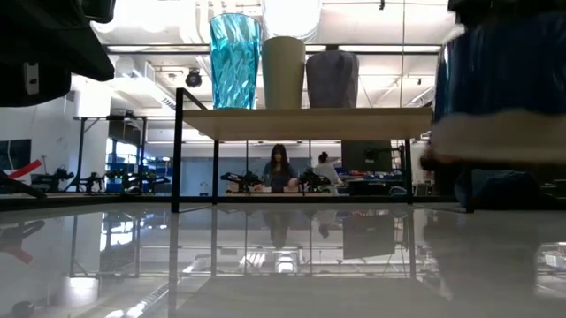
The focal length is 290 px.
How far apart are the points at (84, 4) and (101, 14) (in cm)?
1.6
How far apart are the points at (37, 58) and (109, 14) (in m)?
0.104
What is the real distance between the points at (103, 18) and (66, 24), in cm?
9.5
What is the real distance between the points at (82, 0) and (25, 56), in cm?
8.8
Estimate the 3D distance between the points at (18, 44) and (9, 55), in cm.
2.2
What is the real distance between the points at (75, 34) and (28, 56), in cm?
3.8
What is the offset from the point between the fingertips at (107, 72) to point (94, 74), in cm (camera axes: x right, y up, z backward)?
-0.7, -0.2, 0.4
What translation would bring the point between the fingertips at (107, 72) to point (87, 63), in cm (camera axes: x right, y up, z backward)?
-0.8, 0.4, 0.8
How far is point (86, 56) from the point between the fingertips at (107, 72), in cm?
1.5
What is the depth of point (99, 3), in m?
0.266
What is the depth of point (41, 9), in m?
0.188
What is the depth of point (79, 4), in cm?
20.8
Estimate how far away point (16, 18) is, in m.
0.186
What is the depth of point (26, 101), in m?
0.258
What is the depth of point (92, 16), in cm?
27.1
